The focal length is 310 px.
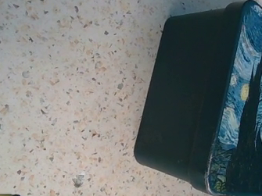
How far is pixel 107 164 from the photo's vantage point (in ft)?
0.73

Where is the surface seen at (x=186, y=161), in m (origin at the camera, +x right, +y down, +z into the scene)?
(0.035, 0.040, 0.190)

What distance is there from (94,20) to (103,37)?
0.042 feet

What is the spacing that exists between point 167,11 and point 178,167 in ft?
0.42

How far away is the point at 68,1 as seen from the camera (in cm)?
19.7

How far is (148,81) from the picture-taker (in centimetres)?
24.1

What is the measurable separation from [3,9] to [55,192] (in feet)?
0.38

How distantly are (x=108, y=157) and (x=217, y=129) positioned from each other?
84 mm

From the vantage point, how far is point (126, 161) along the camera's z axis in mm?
233

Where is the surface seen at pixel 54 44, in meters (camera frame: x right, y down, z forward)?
(-0.046, -0.033, 0.193)

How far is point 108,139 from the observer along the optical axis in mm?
222

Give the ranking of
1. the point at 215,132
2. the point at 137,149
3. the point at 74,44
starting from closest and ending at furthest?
1. the point at 215,132
2. the point at 74,44
3. the point at 137,149

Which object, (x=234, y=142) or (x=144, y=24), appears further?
(x=144, y=24)

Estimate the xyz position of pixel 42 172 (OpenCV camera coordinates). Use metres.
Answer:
(-0.054, 0.046, 0.195)

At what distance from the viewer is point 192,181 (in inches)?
7.27

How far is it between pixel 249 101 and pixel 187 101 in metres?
0.04

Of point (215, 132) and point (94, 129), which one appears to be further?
point (94, 129)

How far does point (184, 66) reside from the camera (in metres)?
0.21

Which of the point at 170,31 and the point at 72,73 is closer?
the point at 72,73

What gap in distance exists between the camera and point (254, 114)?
0.662 ft

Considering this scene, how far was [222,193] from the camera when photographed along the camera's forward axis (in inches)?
7.35

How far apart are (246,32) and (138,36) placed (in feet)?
0.27

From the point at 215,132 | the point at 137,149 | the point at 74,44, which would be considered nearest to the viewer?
the point at 215,132
